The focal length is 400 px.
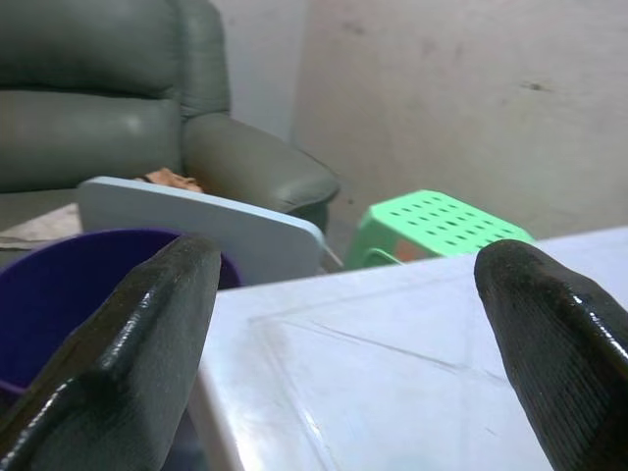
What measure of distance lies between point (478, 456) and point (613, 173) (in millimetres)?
813

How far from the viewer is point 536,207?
84.0 cm

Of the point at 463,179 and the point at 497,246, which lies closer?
the point at 497,246

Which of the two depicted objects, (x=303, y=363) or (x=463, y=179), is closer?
(x=303, y=363)

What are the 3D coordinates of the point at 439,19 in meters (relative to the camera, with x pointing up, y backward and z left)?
(0.514, -0.967, -0.308)

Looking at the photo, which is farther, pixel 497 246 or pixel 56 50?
pixel 56 50

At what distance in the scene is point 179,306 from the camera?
7.3cm

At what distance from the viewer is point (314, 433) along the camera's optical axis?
17.0cm

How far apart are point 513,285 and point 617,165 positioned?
2.909 feet

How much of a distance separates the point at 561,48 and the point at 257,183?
2.225ft

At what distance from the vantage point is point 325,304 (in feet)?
0.786

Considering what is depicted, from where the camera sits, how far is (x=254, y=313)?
223 mm

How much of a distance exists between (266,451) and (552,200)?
2.797 feet

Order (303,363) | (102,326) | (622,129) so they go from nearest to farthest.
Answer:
(102,326)
(303,363)
(622,129)

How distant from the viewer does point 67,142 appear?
3.145 ft

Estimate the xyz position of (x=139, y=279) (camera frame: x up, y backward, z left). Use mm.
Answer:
(-9, -72, 31)

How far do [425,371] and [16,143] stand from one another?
3.474 feet

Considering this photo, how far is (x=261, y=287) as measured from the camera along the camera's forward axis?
0.242 m

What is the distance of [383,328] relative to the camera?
23.3 centimetres

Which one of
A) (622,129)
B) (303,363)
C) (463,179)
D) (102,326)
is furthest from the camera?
(463,179)

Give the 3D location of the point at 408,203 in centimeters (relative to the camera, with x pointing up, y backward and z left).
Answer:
(5.4, -81.6, -19.6)

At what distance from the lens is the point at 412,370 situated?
20.9 cm
